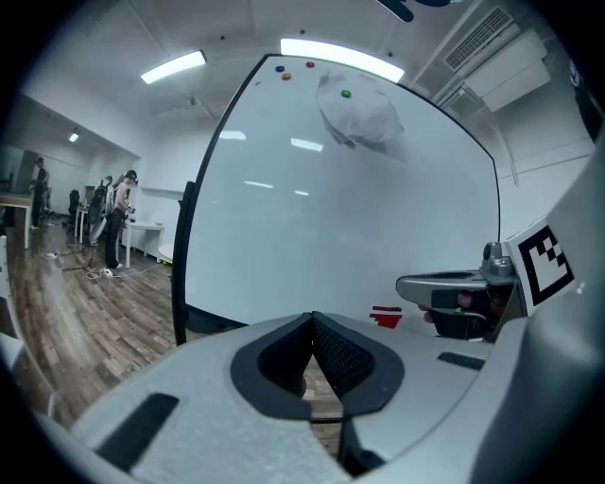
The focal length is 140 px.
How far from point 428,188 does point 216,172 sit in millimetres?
565

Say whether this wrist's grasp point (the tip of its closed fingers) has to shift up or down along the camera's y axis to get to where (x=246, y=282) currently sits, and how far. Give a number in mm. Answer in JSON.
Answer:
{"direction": "down", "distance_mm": 38}

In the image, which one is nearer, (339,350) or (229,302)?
(339,350)

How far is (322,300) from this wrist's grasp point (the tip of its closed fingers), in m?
0.222

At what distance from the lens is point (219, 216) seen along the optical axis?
0.298 m

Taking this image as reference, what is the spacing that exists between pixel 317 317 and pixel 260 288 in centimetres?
24.1

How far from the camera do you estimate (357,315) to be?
0.319 metres

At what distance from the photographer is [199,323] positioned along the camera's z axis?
3.683ft

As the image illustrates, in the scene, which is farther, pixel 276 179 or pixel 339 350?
pixel 276 179

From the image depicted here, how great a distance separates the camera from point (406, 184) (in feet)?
1.033

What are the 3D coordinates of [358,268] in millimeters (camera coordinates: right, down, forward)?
(122, 62, 316)

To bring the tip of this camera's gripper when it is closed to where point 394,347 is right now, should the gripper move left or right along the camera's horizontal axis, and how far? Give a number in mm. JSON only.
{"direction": "right", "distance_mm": 34}

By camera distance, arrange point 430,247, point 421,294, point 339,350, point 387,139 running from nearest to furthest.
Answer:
point 339,350 → point 421,294 → point 387,139 → point 430,247

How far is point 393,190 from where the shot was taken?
314 mm

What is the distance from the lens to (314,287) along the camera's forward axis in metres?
0.313

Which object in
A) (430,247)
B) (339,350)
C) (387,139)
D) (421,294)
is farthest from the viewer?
(430,247)

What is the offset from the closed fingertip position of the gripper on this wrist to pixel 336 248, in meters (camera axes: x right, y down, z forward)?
(0.059, -0.040, 0.202)

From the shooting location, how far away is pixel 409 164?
12.35 inches

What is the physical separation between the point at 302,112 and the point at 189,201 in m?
0.363

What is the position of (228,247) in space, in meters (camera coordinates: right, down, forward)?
(-0.176, 0.011, 0.301)

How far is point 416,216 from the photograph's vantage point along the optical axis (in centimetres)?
31.9

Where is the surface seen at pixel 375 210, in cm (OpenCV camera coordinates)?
(16.5, -7.5, 31.3)

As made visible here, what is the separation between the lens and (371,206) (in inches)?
12.30

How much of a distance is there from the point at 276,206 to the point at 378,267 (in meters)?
0.277

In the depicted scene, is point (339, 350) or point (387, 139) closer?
point (339, 350)

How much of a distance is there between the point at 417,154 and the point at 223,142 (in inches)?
21.02

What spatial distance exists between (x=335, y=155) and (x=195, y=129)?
12.319 feet
